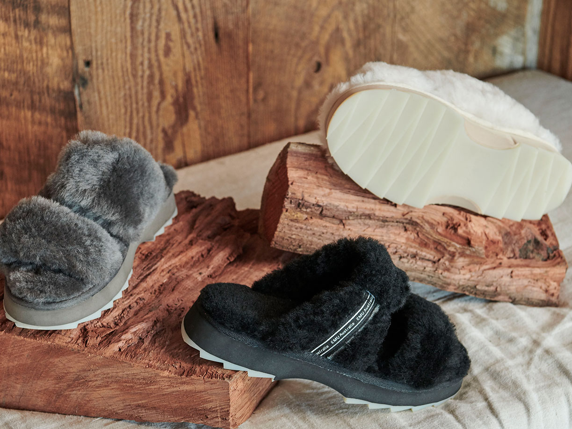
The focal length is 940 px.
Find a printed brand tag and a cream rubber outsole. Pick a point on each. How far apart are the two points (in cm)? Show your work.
Printed brand tag: at (348, 327), depth ~ 80.6 cm
Cream rubber outsole: at (272, 377), depth ~ 83.0 cm
Gap in the image plane ~ 8.1 cm
Depth gap = 83.0 - 80.6 = 2.4 cm
Distance = sqrt(gap in the image plane**2 + depth gap**2) = sqrt(8.1**2 + 2.4**2) = 8.4 cm
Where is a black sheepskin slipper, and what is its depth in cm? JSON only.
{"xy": [335, 328], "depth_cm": 80.3}
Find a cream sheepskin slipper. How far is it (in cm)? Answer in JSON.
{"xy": [444, 143], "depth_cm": 95.0}
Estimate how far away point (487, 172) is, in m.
0.974
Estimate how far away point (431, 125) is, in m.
0.941
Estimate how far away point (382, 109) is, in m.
0.931
